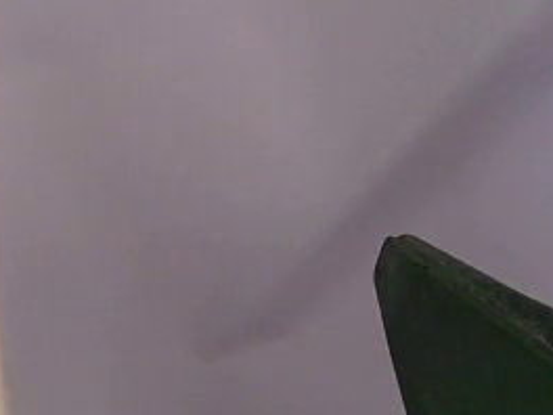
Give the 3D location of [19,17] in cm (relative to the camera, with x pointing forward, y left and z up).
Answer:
(24.8, 8.0, 6.0)

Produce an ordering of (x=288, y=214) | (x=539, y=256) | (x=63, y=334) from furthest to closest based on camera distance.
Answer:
(x=539, y=256) > (x=288, y=214) > (x=63, y=334)

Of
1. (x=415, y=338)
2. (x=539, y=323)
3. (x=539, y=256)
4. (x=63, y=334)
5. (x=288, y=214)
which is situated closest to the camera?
(x=539, y=323)

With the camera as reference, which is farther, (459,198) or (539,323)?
(459,198)

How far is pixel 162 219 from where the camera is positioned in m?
0.258

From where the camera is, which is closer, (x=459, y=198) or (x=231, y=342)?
(x=231, y=342)

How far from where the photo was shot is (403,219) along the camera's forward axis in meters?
0.284

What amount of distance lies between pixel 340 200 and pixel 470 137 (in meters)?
0.052

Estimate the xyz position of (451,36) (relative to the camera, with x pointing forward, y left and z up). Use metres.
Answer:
(0.294, -0.060, 0.059)

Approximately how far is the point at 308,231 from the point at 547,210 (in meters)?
0.086

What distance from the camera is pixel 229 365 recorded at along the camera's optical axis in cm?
26.2

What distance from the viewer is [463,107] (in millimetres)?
293

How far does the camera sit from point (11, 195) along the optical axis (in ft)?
0.801

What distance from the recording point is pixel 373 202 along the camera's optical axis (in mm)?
281

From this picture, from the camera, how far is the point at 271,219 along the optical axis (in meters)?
0.269

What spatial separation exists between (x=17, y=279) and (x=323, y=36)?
0.128 meters

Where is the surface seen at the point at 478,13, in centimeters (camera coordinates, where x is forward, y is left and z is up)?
(29.7, -7.0, 6.8)

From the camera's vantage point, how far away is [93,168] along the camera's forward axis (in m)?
0.252

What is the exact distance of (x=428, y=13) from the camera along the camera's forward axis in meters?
0.291

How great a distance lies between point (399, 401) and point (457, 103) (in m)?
0.101

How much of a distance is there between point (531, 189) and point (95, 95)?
0.500ft

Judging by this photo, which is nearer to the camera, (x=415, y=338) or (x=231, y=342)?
(x=415, y=338)

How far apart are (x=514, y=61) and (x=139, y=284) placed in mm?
152
